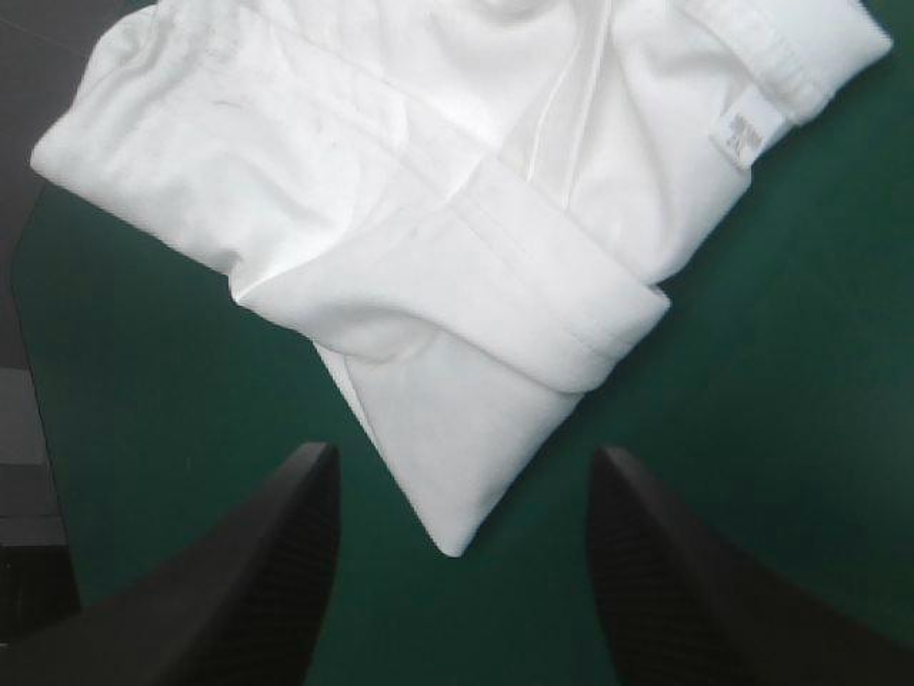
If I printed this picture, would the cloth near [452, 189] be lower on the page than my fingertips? nope
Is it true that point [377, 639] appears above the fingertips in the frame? nope
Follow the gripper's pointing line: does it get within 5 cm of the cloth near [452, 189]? yep
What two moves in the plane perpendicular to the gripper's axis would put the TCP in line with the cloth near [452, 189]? 0.3 cm to the left; 2.9 cm up
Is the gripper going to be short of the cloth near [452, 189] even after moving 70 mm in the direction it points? yep
